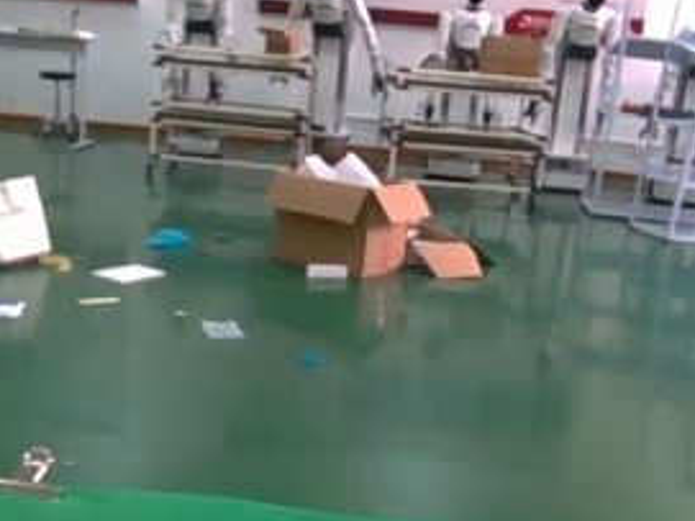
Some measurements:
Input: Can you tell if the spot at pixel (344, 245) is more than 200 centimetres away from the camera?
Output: yes
